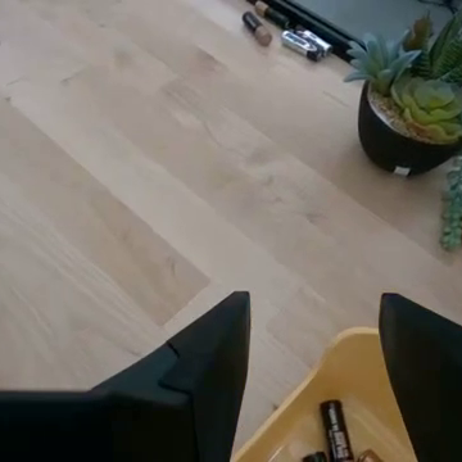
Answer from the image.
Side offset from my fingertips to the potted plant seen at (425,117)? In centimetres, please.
10.0 centimetres right
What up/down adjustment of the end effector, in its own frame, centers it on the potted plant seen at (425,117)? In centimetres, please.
2.8 centimetres up
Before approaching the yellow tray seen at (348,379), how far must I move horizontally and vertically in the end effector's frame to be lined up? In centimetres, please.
3.1 centimetres right and 11.3 centimetres down
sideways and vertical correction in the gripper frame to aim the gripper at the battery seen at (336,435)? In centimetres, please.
2.4 centimetres right and 14.0 centimetres down
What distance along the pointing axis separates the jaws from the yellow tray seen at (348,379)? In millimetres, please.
about 106 millimetres
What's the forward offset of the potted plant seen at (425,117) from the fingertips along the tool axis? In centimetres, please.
about 22.8 centimetres
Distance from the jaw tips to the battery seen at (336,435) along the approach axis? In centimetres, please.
about 8.9 centimetres
